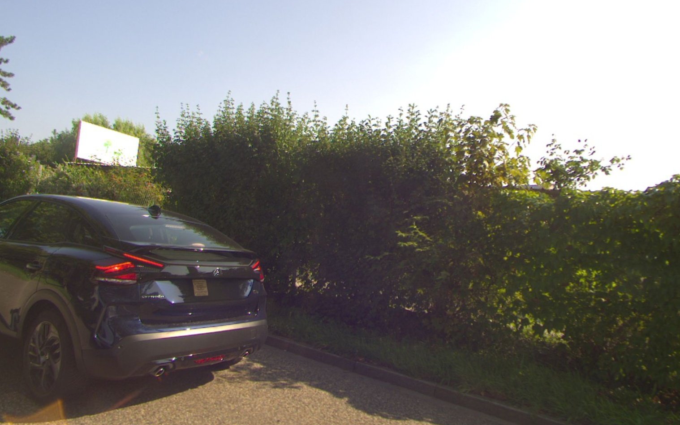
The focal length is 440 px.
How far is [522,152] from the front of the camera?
5782 millimetres

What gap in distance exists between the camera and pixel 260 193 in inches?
299

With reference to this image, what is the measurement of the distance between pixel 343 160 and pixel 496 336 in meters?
3.06

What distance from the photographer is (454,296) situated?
18.2ft

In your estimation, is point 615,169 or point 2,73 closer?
point 615,169

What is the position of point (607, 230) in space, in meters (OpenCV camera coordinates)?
(2.92, 0.18, 4.61)

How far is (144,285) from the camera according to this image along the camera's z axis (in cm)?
305

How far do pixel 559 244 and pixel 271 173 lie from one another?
4.43 metres

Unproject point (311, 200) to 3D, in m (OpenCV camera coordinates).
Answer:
(-0.45, -0.18, 7.16)

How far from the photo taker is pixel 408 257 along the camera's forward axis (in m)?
5.83

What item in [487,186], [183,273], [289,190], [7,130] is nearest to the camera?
[183,273]

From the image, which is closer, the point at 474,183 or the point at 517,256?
the point at 517,256

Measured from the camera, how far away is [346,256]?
6.55 m

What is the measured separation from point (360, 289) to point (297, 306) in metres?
1.63

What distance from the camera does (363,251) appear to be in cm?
616

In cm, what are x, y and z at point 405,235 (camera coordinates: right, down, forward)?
(91, 31, 600)

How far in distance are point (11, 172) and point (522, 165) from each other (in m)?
14.4

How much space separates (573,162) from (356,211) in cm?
301

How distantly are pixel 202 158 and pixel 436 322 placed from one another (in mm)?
5186

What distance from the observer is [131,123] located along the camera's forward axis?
169 ft

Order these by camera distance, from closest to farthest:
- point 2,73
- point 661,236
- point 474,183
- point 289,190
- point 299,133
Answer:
point 661,236 < point 474,183 < point 289,190 < point 299,133 < point 2,73

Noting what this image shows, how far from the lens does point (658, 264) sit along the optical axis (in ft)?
14.1

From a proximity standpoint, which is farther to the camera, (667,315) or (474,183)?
(474,183)
